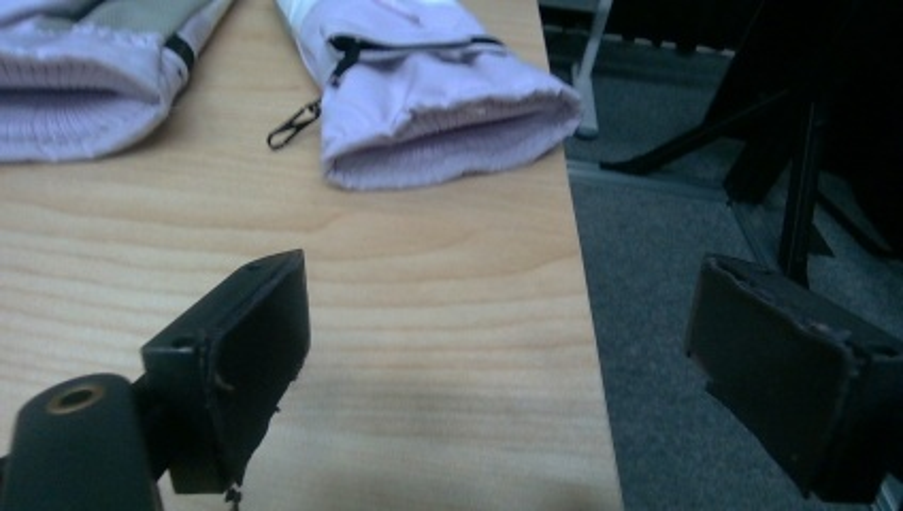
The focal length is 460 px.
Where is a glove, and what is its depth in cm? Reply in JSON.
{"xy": [439, 109], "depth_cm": 17.7}
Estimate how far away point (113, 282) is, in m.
0.148
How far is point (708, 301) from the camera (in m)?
0.085
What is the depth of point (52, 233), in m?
0.161
